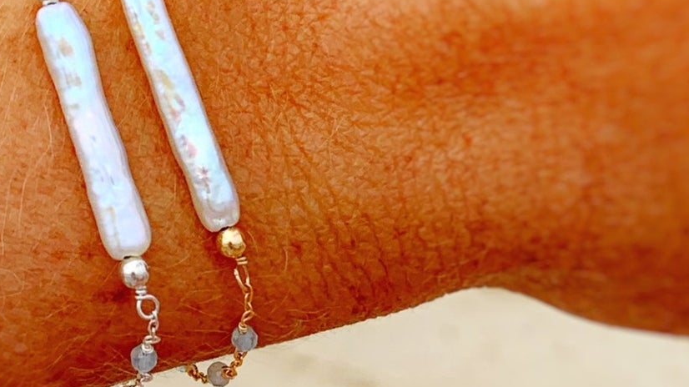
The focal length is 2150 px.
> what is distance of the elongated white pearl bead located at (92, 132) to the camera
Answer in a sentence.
The distance between the camera and the elongated white pearl bead located at (92, 132) comes out to 0.235m.
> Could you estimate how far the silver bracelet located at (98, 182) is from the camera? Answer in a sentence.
The picture puts the silver bracelet located at (98, 182) at a depth of 0.233m.
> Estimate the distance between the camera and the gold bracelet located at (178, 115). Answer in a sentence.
The range from the camera to the gold bracelet located at (178, 115) is 0.237m.
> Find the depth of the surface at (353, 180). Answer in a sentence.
The camera sees the surface at (353, 180) at a depth of 0.239m.
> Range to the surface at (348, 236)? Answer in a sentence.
Looking through the camera, the surface at (348, 236) is about 0.241m away.
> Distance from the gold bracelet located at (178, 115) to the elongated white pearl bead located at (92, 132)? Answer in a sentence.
Measured in 3D, the distance from the elongated white pearl bead located at (92, 132) to the gold bracelet located at (178, 115) is 0.010m.
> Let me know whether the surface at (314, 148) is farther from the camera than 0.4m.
no
